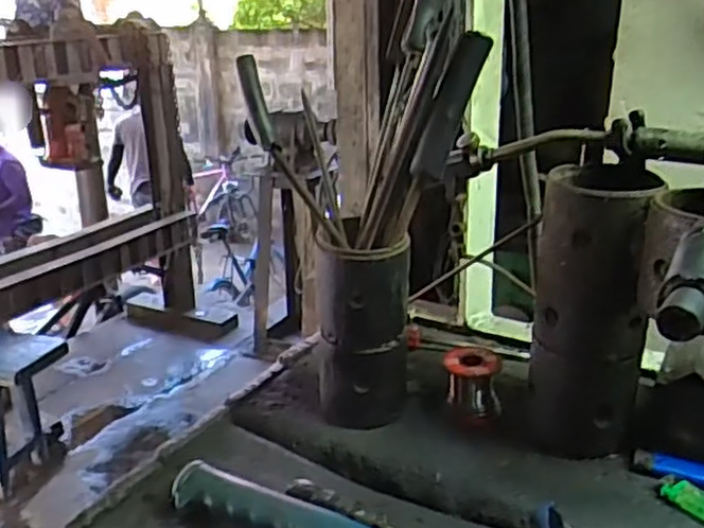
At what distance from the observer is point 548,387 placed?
2.060 feet

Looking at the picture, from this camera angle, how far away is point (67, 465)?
2699mm

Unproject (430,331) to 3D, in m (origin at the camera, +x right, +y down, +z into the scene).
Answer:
(0.089, 0.076, 0.828)

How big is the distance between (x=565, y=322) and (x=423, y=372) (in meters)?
0.20

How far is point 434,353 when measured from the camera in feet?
2.59

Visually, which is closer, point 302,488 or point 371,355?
point 302,488

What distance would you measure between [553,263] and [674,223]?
0.368 feet

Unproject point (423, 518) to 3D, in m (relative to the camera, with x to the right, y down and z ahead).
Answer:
(0.056, 0.198, 0.572)

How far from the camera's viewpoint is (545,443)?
0.64m

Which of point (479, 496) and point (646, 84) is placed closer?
point (479, 496)

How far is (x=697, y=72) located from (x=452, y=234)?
327 mm

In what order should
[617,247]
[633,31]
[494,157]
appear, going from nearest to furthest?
1. [617,247]
2. [494,157]
3. [633,31]

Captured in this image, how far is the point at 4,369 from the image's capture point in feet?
7.48

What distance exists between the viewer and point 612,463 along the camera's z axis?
24.25 inches

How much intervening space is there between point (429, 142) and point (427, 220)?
21.2 cm

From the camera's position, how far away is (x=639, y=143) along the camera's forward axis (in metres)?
0.59

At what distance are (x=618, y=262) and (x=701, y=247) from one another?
16.3 cm

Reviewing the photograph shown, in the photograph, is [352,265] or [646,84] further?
[646,84]

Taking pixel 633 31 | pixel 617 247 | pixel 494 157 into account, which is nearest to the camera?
pixel 617 247

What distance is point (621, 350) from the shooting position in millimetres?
588

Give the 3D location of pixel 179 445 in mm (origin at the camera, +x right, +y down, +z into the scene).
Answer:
(-150, 159, 642)

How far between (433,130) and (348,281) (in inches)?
5.59

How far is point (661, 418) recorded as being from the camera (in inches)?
24.28
